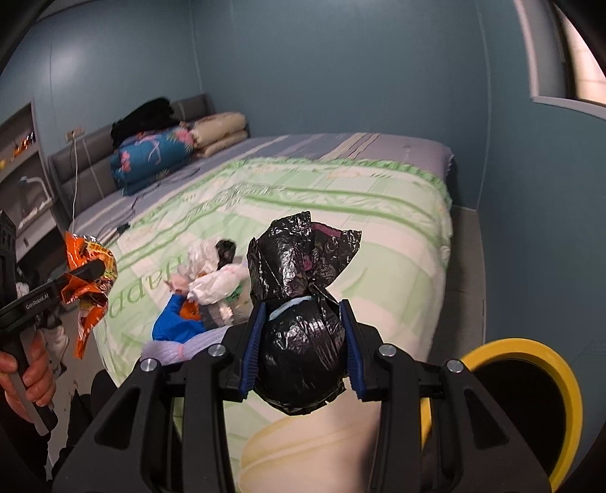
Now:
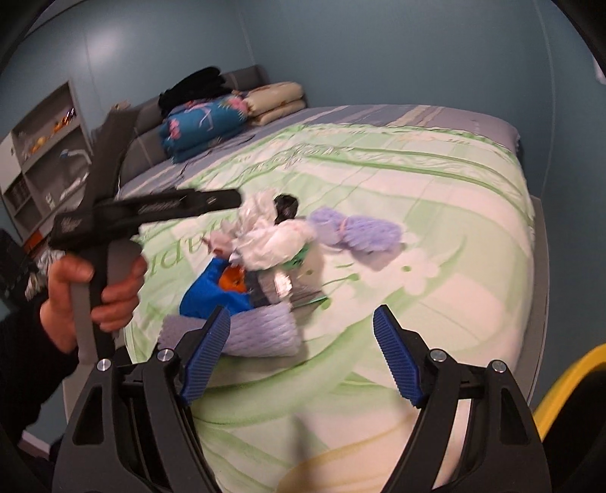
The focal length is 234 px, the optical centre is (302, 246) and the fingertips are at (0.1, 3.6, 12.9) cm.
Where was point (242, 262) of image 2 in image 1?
[196, 299]
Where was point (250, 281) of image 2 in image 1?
[203, 312]
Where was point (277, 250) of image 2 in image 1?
[220, 290]
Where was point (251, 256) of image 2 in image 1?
[203, 295]
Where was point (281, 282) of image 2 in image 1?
[225, 311]
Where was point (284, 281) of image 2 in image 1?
[226, 311]
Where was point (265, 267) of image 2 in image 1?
[213, 302]
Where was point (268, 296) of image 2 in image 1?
[216, 321]
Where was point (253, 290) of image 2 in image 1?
[205, 318]
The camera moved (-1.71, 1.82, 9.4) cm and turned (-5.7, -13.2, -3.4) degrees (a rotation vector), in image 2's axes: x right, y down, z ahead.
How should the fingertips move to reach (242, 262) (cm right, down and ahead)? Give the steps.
Same point in image 1: (196, 299)
Lens distortion: too large to triangulate
Depth ≈ 21.2 cm
Right of the camera ≈ -5.6 cm
Down from the camera ≈ 1.5 cm
Offset = (right, down, depth) − fingertips = (-5.6, 1.5, 21.2) − (0.1, 3.6, 12.9) = (-5.7, -2.1, 8.3) cm
If I closed now, would that point be between the fingertips? no
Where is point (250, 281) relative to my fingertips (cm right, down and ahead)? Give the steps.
Same point in image 1: (203, 312)
Lens distortion: too large to triangulate
Depth ≈ 23.2 cm
Right of the camera ≈ -5.3 cm
Down from the camera ≈ 3.6 cm
Offset = (right, down, depth) − fingertips = (-5.3, 3.6, 23.2) − (0.1, 3.6, 12.9) = (-5.4, 0.0, 10.3) cm
If I closed now, would that point be between the fingertips? no
